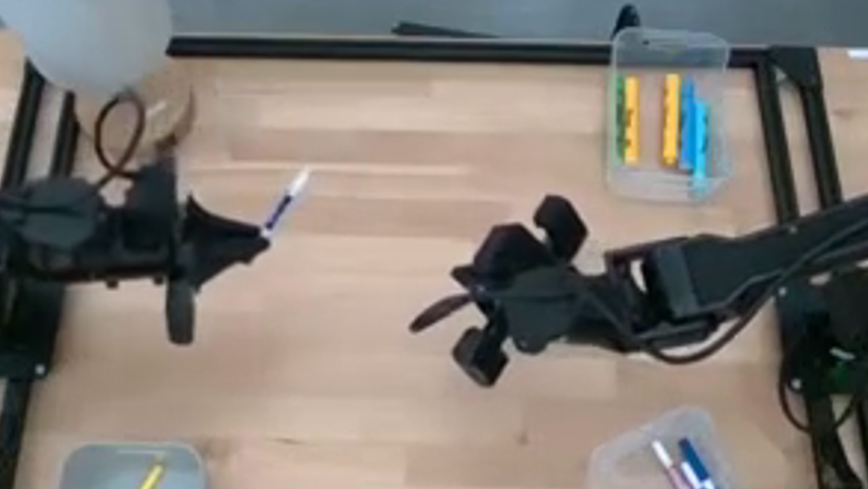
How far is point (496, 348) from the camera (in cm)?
83.4
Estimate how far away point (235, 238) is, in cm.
86.5
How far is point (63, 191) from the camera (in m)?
0.75
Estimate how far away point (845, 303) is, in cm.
90.8
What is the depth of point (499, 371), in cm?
84.2
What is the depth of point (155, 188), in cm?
79.2
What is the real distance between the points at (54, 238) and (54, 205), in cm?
2.7
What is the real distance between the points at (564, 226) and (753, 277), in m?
0.20
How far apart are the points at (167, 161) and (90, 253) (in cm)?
11.5
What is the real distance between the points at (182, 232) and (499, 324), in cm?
30.2
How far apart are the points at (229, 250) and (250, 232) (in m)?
0.03
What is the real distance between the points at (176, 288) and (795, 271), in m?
0.49
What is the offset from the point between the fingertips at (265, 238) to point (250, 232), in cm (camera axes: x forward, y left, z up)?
-0.7, 1.3, 0.6
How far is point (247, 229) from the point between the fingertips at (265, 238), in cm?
2.0
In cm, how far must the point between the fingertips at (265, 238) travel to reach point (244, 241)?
2.5
